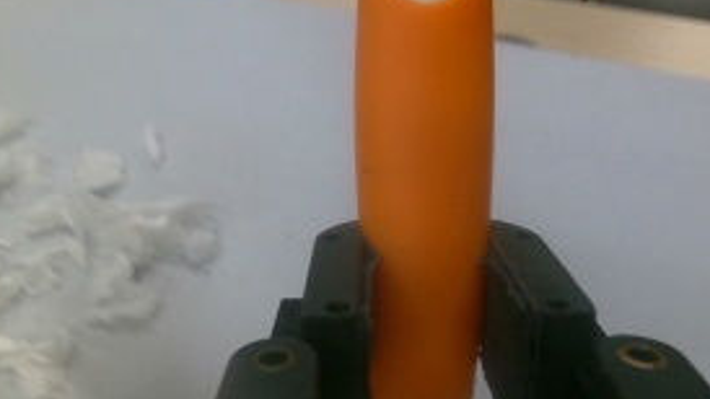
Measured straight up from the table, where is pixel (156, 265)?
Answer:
0 centimeters
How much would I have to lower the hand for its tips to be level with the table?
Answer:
9 centimeters
